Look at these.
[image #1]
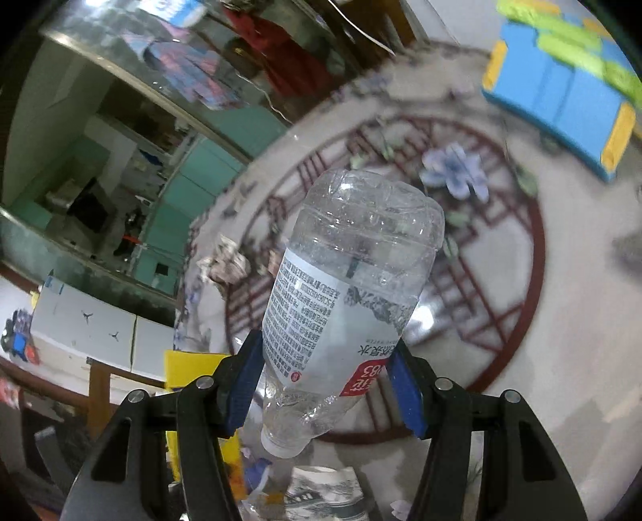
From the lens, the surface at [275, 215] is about 401mm away.
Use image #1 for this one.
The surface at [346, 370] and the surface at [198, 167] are 2788mm apart.
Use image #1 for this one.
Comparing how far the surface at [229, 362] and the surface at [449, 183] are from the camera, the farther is the surface at [449, 183].
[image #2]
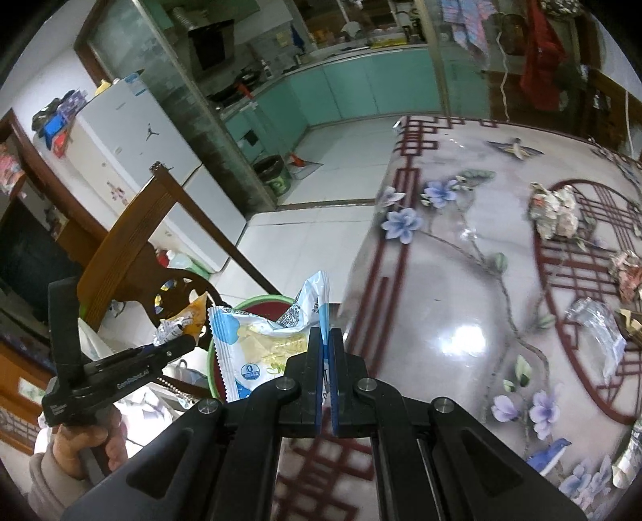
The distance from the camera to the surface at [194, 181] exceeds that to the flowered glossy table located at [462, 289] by 1122mm.
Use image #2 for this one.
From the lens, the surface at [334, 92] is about 2070mm away.
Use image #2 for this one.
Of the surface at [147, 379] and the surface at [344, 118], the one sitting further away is the surface at [344, 118].
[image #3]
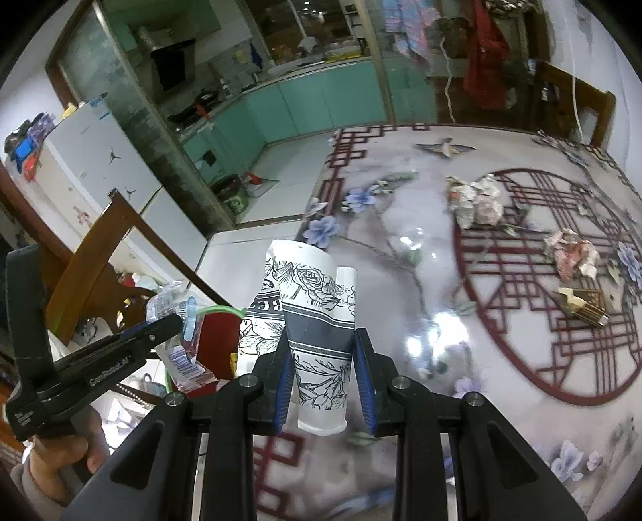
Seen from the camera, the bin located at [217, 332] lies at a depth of 522mm.
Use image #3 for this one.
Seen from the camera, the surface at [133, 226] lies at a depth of 451mm.
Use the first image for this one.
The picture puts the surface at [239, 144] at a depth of 1023mm.
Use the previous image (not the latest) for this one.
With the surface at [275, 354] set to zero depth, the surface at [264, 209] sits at 1723mm.
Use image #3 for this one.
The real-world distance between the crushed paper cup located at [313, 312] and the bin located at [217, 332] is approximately 487mm.
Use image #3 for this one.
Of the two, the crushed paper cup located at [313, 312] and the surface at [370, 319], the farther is the surface at [370, 319].
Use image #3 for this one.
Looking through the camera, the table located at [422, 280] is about 285mm away.
